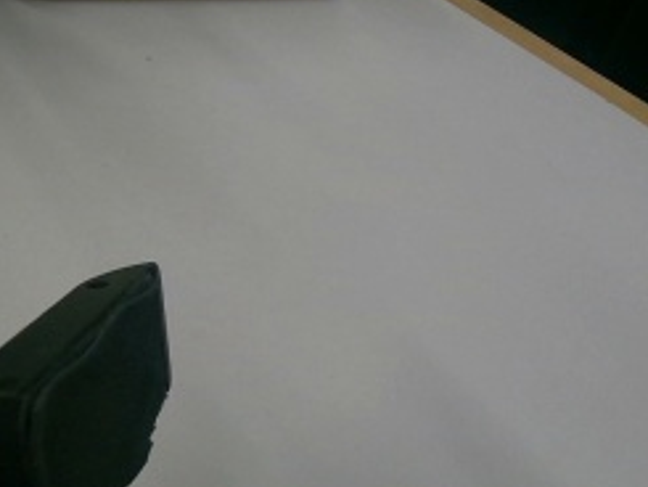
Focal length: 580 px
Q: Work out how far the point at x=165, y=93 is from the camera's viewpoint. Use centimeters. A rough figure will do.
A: It's roughly 30 cm from the lens.
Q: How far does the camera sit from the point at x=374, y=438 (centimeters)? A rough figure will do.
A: 18 cm from the camera.
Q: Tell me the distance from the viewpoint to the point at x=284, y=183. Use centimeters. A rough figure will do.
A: About 26 cm.
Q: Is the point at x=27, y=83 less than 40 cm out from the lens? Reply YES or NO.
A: YES.
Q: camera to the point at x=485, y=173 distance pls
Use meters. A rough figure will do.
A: Approximately 0.30 m.
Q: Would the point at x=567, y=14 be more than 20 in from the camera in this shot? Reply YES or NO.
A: YES.
